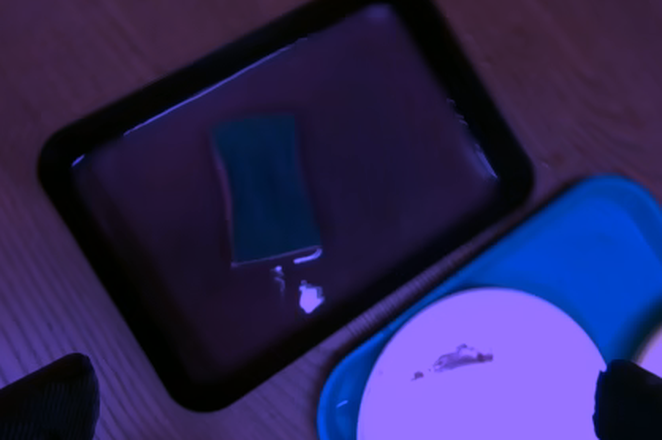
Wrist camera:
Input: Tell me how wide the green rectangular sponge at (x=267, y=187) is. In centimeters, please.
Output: about 5.0cm
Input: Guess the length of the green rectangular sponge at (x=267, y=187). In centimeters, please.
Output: about 9.7cm
